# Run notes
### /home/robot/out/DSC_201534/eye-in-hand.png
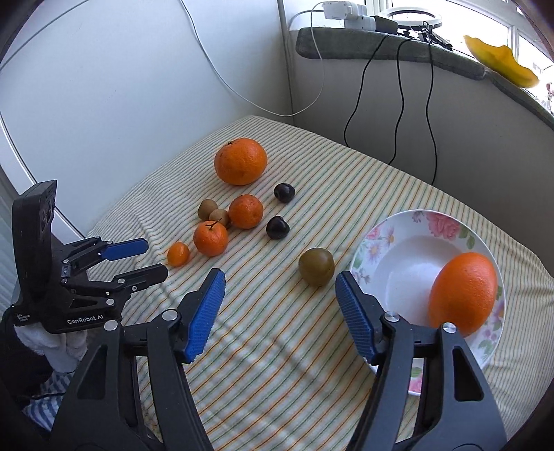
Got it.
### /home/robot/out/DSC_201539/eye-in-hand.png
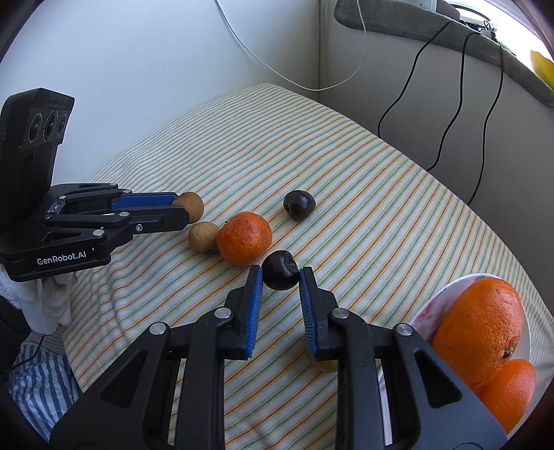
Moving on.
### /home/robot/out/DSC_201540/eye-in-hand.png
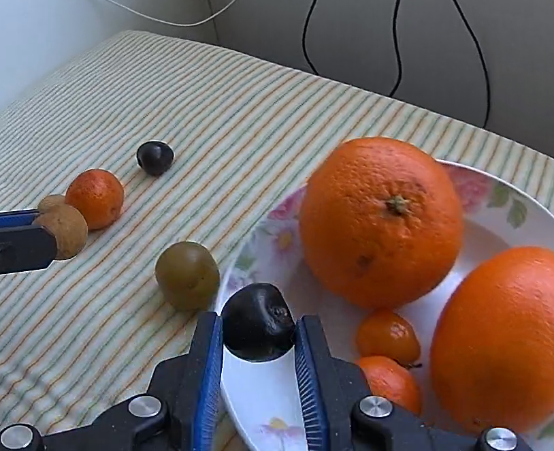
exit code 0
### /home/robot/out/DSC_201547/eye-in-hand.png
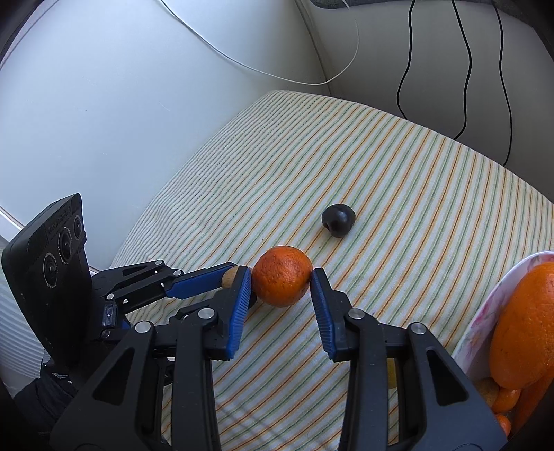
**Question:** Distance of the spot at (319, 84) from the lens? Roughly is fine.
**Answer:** That's 39 centimetres.

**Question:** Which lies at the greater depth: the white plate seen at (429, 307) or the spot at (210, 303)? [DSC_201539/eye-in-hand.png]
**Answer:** That's the spot at (210, 303).

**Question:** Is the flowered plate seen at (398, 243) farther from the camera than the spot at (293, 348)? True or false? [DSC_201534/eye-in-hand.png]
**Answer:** true

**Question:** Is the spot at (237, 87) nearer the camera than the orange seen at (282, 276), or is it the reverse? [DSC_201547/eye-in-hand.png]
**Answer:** The orange seen at (282, 276) is closer.

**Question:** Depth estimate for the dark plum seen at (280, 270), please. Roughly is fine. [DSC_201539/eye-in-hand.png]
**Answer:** It's roughly 11 centimetres from the lens.

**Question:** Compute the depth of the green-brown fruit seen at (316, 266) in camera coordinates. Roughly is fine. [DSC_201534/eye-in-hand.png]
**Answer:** Maybe 17 centimetres.

